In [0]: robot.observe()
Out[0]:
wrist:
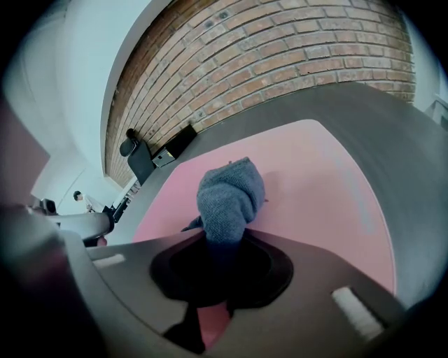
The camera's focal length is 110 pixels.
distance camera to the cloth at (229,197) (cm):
8.8
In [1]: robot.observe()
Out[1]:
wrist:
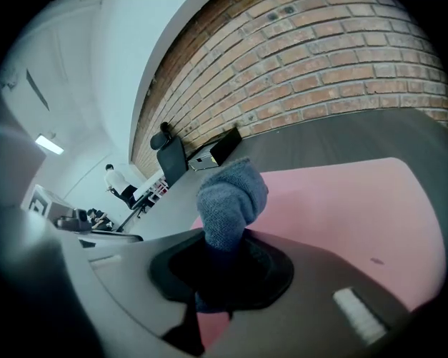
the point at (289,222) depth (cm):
14.3
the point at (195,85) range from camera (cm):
47.6
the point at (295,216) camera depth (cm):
14.4
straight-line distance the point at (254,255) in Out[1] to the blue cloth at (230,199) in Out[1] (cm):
4.7
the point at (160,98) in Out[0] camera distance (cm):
50.9
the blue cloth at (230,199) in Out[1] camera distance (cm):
8.7
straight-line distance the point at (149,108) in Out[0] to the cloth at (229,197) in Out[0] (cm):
86.0
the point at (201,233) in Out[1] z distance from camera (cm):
8.2
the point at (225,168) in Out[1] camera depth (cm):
9.9
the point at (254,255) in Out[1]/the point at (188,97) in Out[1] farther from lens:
point at (188,97) in Out[1]
